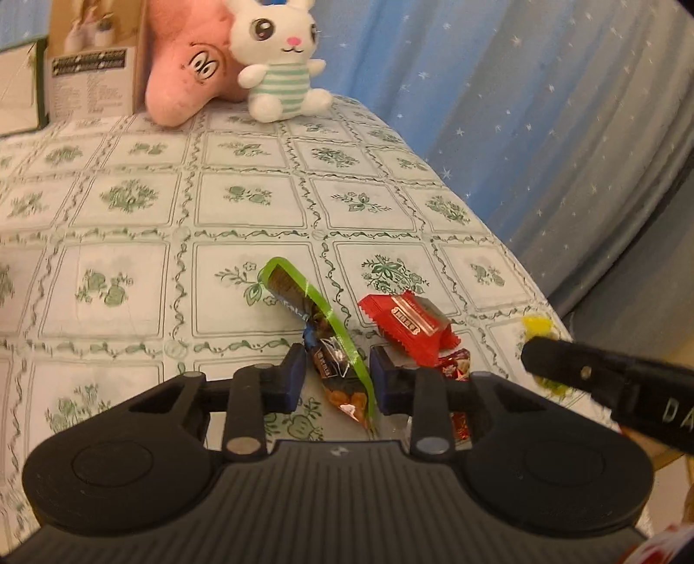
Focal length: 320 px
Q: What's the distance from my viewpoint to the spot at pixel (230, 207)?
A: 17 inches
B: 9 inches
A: B
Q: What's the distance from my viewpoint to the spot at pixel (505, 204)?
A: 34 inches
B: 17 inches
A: A
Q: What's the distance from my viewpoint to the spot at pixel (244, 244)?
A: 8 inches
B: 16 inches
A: A
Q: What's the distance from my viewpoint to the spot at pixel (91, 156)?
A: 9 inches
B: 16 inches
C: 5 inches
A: A
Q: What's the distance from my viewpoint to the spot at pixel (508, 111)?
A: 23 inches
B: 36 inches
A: A
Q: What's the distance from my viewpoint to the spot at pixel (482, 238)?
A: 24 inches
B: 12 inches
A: B
